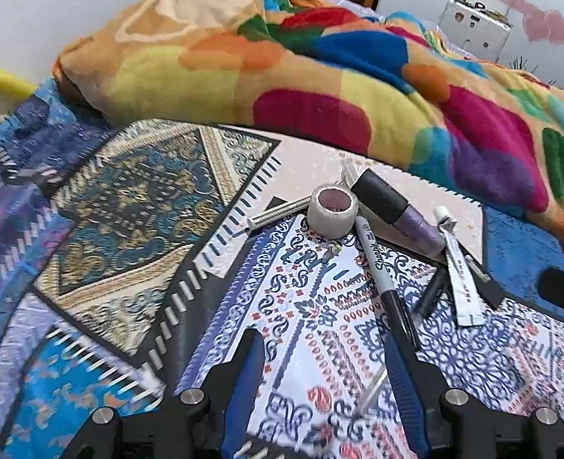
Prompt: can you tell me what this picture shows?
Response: a gripper is reaching toward a small pile of pens, a tube and a roll of tape on a patterned sheet, with a colourful blanket bunched up behind them.

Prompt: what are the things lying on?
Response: they're on a patchwork-style patterned fabric sheet.

Prompt: Are the camera and the spot at (243, 18) separated by more than 8.6 inches?
Response: Yes.

Prompt: From this vantage point, how far off is the spot at (435, 458)? A rough figure will do. Use a full sentence.
Response: The spot at (435, 458) lies at roughly 2 inches from the camera.

Prompt: Does the gap between the lens and the thick blanket at pixel (350, 81) exceed 7 inches?
Response: Yes.

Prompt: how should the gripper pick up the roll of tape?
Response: gently, by its outer sides

Prompt: The thin silver stick at pixel (278, 212) nearer to the lens than the black marker at pixel (384, 280)?
Response: No.

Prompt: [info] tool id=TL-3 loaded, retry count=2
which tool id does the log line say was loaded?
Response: the log says tool TL-3 was loaded.

